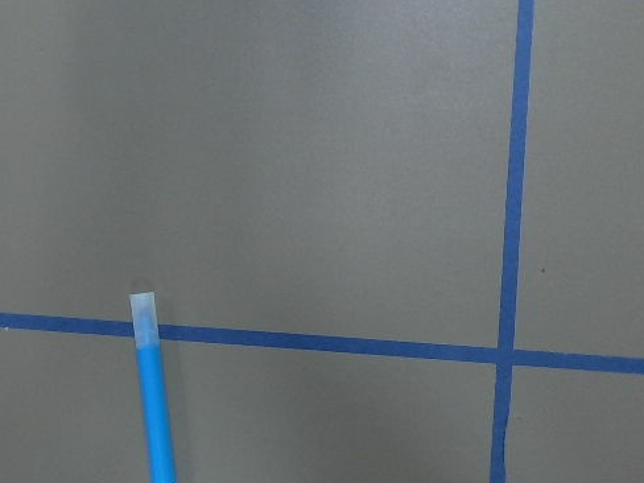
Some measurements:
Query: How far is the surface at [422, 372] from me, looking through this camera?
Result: ~403 mm
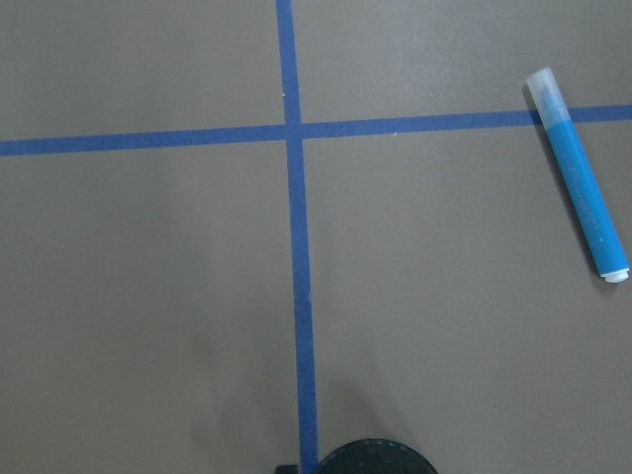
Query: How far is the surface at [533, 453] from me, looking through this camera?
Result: ~257 mm
